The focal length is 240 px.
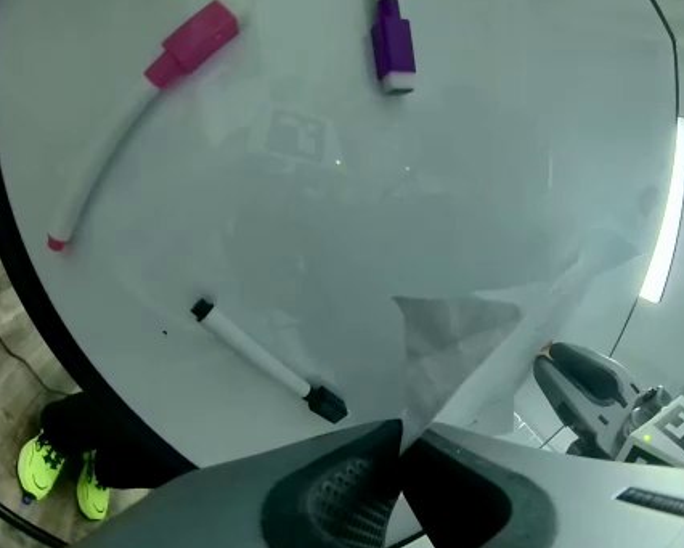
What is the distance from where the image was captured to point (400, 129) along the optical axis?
10.6 centimetres

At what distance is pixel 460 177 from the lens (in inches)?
4.73

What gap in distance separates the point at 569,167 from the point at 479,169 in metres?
0.104

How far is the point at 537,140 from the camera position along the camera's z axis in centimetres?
12.2

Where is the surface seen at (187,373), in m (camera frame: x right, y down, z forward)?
(-0.089, 0.053, 0.124)

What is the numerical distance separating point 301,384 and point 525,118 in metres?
0.221

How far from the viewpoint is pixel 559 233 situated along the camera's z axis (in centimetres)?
15.7

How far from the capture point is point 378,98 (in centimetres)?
9.9

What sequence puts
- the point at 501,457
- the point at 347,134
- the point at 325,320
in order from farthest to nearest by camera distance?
the point at 325,320 → the point at 347,134 → the point at 501,457

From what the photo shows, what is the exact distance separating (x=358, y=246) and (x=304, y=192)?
0.036 m

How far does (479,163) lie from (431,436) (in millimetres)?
141

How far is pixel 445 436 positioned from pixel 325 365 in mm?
85

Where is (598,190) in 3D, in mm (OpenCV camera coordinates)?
(244, -95, 154)

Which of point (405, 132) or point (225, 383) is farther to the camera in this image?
point (225, 383)

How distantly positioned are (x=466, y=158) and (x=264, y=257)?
4.58 inches

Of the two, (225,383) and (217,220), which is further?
(225,383)

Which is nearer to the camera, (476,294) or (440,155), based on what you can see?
(440,155)

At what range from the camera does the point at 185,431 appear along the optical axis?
13.7 centimetres

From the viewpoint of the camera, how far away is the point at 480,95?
0.106 metres

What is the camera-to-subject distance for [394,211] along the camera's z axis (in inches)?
4.69

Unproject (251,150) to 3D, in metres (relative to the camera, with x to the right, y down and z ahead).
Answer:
(-0.038, -0.050, 0.096)

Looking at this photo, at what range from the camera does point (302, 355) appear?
136mm

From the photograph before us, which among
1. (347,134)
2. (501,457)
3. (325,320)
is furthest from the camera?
(325,320)
